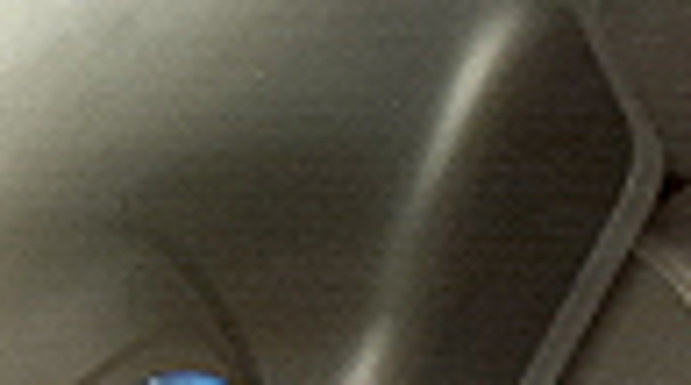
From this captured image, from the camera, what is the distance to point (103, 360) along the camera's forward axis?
6.75 inches

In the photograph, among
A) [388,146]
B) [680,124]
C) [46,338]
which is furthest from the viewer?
[680,124]

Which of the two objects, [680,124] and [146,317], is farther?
[680,124]

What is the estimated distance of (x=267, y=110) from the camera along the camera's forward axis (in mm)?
181

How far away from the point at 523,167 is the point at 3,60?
146mm

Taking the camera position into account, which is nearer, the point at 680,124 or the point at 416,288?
the point at 416,288

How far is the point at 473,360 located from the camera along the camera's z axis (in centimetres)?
19.2

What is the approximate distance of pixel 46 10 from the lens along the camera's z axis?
153mm

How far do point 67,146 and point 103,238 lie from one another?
27mm

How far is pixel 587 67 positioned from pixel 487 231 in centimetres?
5.4

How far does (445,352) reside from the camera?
7.68 inches

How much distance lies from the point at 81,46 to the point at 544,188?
13.3 centimetres

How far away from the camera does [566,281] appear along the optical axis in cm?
18.2

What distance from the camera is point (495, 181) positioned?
7.73 inches

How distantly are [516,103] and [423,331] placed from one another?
2.86 inches

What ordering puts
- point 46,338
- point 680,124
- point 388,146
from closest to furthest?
point 46,338 → point 388,146 → point 680,124

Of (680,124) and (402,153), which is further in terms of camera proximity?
(680,124)

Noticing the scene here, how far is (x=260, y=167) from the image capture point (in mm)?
183

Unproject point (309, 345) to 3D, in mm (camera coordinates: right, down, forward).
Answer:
(-11, 46, 195)

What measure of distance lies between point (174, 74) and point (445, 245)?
0.094 metres

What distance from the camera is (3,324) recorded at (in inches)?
6.27

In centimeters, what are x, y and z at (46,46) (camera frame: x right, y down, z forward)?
(-7.7, -3.8, 15.4)

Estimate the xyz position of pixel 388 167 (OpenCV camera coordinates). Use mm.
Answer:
(12, -8, 197)
